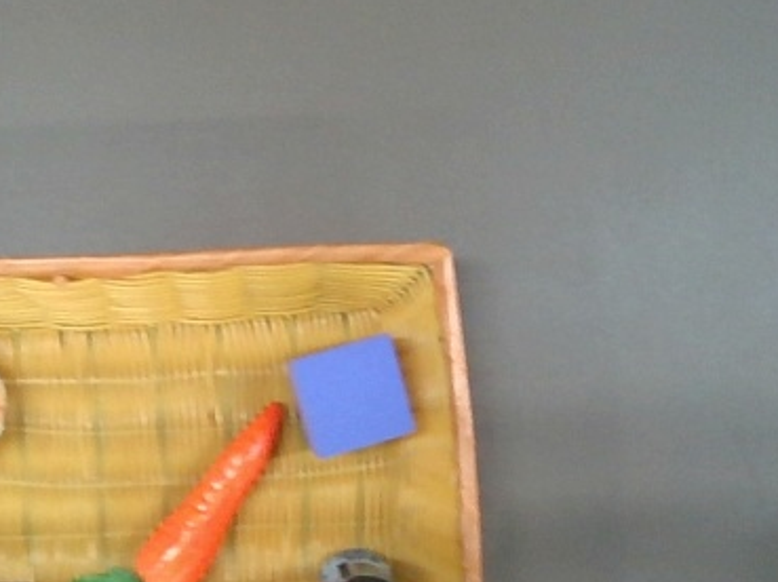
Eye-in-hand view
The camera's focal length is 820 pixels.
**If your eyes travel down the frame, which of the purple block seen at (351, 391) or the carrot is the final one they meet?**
the carrot

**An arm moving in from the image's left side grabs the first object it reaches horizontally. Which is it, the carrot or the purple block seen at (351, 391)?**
the carrot

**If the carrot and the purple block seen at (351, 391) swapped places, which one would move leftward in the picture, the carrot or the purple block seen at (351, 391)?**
the purple block

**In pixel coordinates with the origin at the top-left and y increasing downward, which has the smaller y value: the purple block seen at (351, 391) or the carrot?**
the purple block

